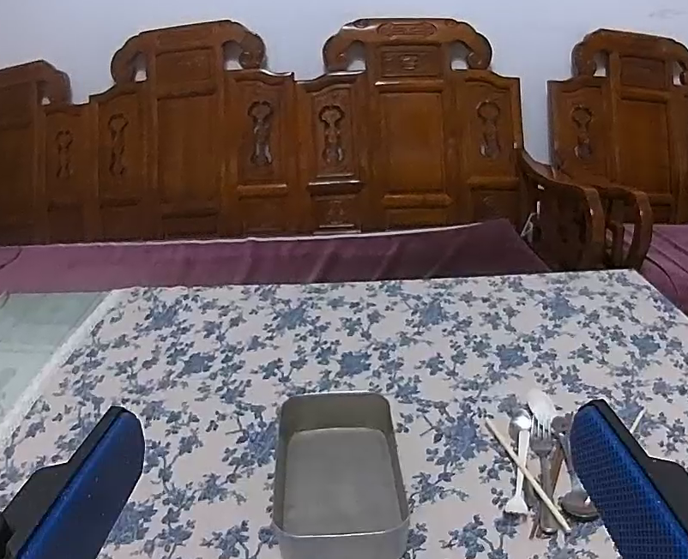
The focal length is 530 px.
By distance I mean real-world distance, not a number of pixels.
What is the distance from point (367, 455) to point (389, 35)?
4.327 ft

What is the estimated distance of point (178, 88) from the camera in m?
1.546

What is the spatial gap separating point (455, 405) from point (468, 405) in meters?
0.018

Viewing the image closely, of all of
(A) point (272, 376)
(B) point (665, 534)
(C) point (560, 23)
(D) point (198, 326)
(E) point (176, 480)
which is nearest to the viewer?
(B) point (665, 534)

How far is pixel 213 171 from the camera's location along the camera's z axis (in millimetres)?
1587

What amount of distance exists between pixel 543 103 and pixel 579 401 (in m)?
1.242

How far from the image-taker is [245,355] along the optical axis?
775 millimetres

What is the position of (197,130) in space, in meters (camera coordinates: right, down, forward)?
(-0.463, -0.465, 1.570)

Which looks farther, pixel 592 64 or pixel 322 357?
pixel 592 64

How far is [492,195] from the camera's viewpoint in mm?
1573

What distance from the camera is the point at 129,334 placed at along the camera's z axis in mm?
837

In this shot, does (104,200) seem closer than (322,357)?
No

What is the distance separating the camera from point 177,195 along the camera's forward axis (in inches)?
62.99

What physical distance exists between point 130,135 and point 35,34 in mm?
578

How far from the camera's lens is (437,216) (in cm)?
158.9

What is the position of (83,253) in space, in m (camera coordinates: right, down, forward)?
(-0.820, -0.077, 1.518)

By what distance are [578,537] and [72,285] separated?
1313 mm

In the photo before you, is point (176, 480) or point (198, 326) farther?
point (198, 326)

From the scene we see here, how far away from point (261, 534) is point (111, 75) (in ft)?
5.254

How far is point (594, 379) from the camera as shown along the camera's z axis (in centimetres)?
66.6

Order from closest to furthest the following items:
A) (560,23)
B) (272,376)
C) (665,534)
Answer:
(665,534) → (272,376) → (560,23)

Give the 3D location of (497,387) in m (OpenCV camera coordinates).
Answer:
(0.203, 0.146, 0.673)

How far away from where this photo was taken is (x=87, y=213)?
161.8 cm
